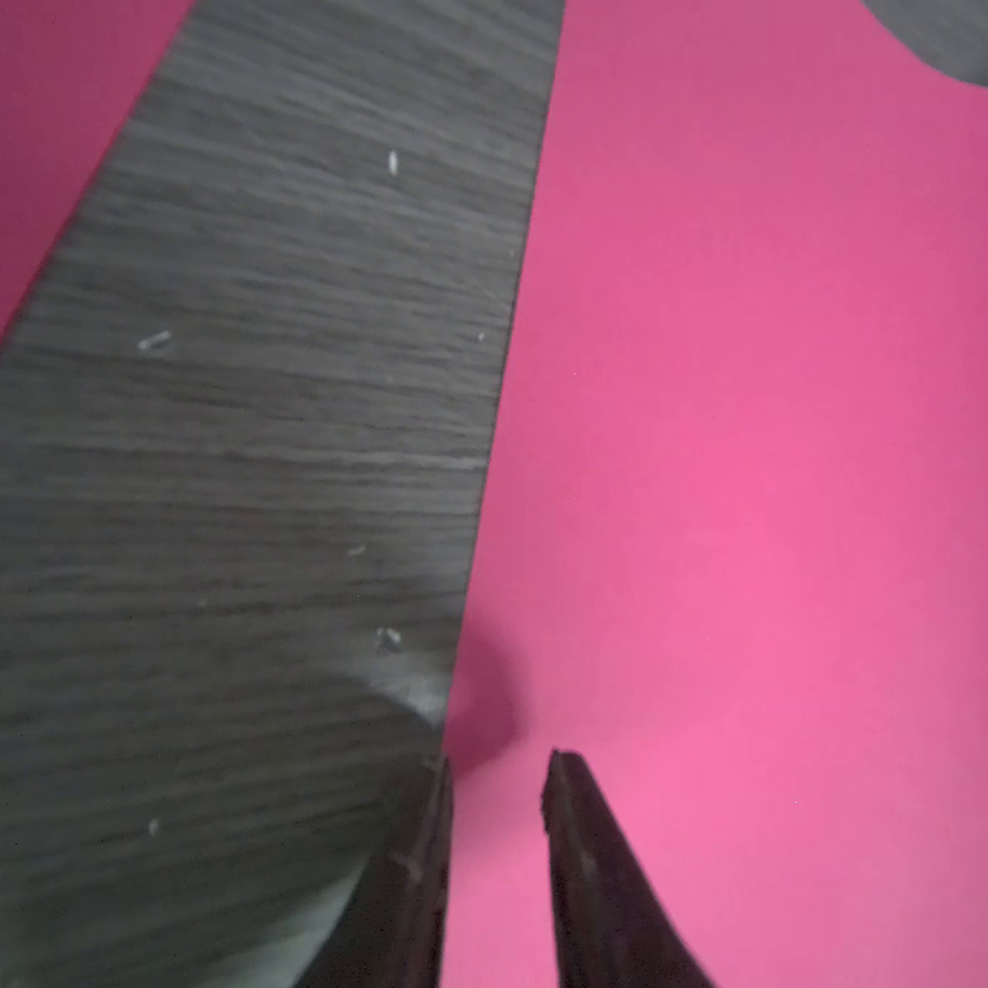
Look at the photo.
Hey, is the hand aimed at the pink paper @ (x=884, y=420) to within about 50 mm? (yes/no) no
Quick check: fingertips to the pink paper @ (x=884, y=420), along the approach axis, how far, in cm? The pink paper @ (x=884, y=420) lies ahead of the gripper tips, along the gripper axis, by 5.6 cm.
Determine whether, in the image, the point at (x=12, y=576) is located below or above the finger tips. In the image, the point at (x=12, y=576) is above the finger tips.
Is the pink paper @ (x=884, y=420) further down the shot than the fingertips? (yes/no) No.
